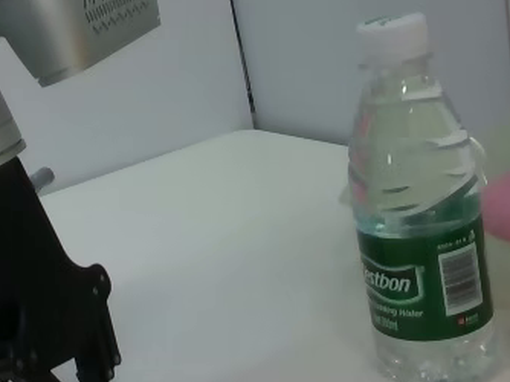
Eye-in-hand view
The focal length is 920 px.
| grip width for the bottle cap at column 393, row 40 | 28 mm |
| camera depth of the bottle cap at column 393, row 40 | 414 mm |
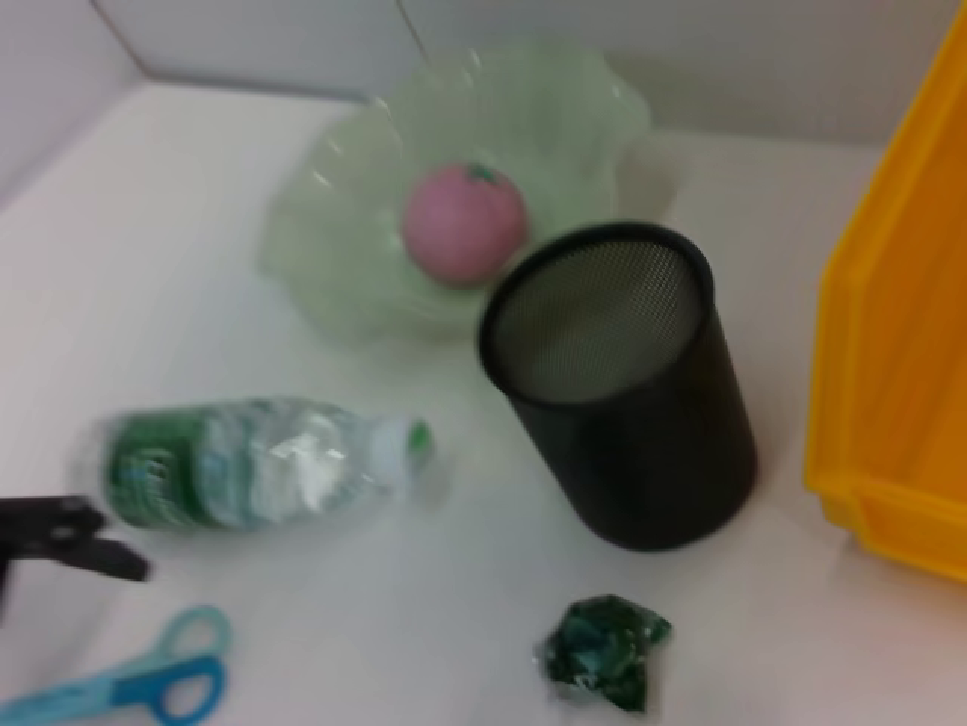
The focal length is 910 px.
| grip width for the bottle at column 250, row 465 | 56 mm |
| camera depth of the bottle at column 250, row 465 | 406 mm |
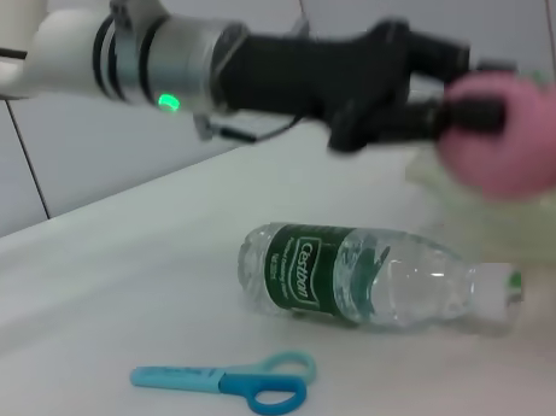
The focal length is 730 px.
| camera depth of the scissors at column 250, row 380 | 433 mm |
